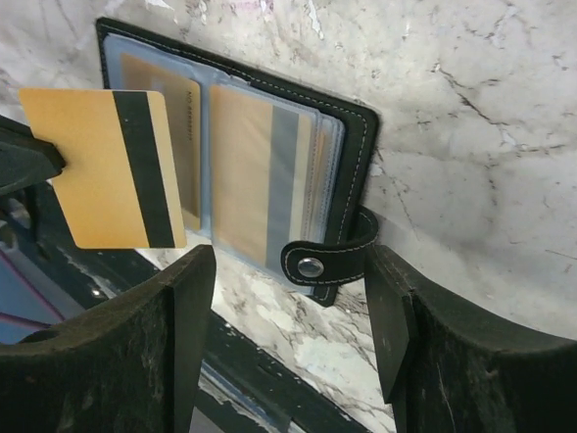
Does the hand's line of travel pass the black card holder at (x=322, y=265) at a distance of 3cm or less? Yes or no? -> Yes
